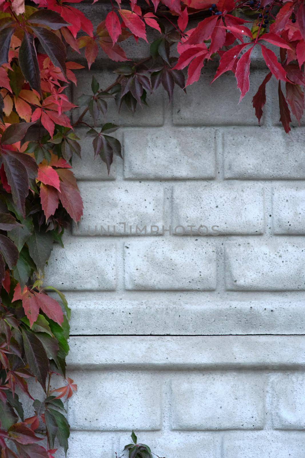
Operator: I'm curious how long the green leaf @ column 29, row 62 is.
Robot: roughly 10.0 centimetres
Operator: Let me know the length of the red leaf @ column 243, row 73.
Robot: roughly 8.2 centimetres
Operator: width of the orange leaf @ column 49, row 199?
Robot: roughly 3.3 centimetres
